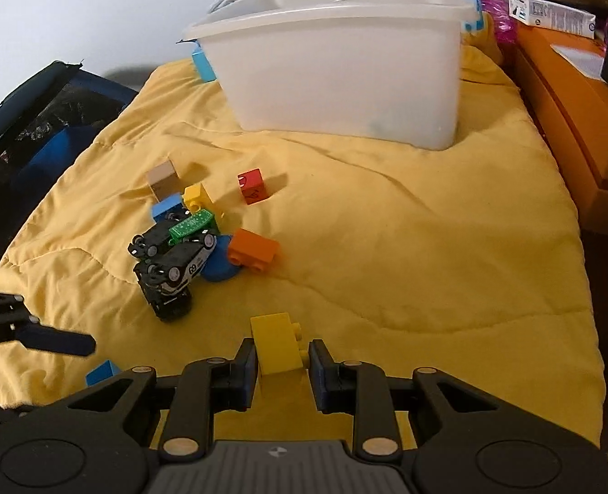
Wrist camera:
1. need distance pixel (279,189) to the white plastic bin near (346,68)
[centimeters]
12.2 cm
2. So how far away from us is pixel (86,208) in this picture in centimeters?
34.0 cm
3. Find a red cube and give the pixel.
(251,186)
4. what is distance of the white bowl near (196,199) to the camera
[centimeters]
No white bowl in view, so I can't say.
5. Find the distance between pixel (400,112) and pixel (478,240). [centimeters]
13.1 cm
6. Depth to the tan cube, please. [centimeters]
30.5 cm
7. Relative to the camera, is the orange block near (253,250) nearer than pixel (239,143)? (Y/N)
Y
